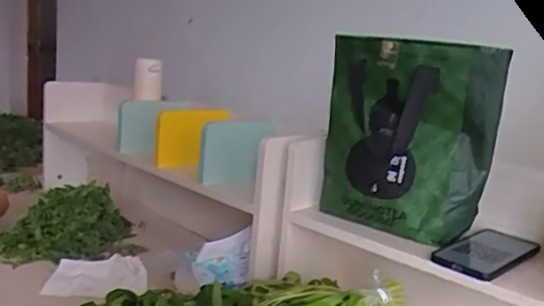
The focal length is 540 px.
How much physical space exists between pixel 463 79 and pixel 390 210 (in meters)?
0.198

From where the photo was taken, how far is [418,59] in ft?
2.353

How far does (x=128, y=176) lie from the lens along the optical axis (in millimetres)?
1270

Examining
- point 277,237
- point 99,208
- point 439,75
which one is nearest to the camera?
point 439,75

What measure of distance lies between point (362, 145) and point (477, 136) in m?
0.156

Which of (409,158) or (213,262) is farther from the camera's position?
(213,262)

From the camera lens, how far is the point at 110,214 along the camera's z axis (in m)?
1.101

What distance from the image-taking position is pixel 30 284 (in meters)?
0.896

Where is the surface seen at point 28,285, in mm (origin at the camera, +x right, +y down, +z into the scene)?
(-401, 219, 892)

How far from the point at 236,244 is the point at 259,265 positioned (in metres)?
0.053

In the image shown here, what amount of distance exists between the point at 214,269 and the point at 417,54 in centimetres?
45.2

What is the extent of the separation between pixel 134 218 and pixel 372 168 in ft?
2.251

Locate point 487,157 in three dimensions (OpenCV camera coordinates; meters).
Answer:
(0.279, 0.005, 0.702)

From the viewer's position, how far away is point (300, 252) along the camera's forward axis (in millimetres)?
868

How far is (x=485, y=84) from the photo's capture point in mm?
682

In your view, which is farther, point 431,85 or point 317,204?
point 317,204

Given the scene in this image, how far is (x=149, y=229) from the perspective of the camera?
120.0 centimetres

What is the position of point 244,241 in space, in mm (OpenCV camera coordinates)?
(-46, 145, 890)

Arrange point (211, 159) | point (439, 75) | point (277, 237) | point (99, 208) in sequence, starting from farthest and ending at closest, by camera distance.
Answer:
1. point (99, 208)
2. point (211, 159)
3. point (277, 237)
4. point (439, 75)

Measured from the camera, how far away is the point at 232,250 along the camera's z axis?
88.9 cm

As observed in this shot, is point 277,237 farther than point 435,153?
Yes

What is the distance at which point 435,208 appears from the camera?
73.2 cm

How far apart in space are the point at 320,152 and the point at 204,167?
0.749ft
